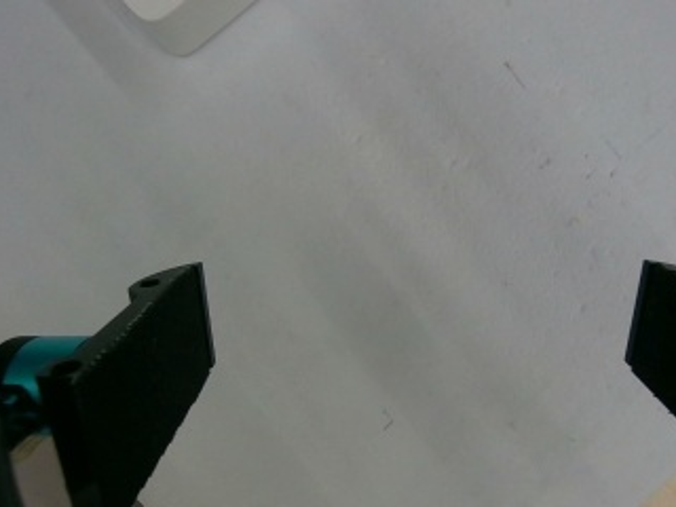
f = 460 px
1. Between the spot at pixel column 246, row 254 and the strip at column 180, row 22, what's the distance? No need to be exact. Spell it out.
Nine centimetres.
2. So how much further back is the spot at pixel column 334, row 324 than the spot at pixel column 658, row 339, then? No need to be exact. Spell it out.
Eleven centimetres.
3. depth of the spot at pixel column 634, row 246
No need to be exact. Spell it out.
Nineteen centimetres.
